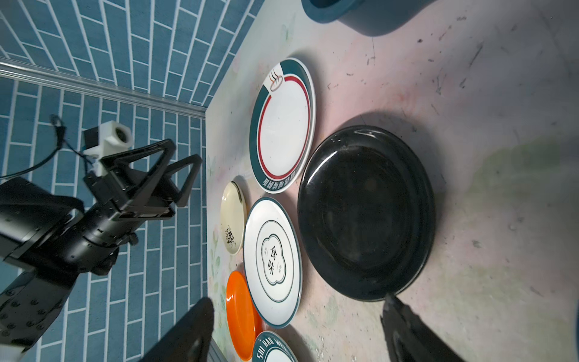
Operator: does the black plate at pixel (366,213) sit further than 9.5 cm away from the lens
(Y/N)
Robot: Y
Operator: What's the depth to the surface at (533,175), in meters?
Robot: around 0.114 m
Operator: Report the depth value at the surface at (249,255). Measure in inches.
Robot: around 15.1 in
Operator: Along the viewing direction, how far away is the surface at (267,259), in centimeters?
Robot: around 34.7 cm
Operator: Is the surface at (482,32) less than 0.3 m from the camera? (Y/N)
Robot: Y
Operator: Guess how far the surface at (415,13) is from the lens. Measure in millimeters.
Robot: around 161 mm
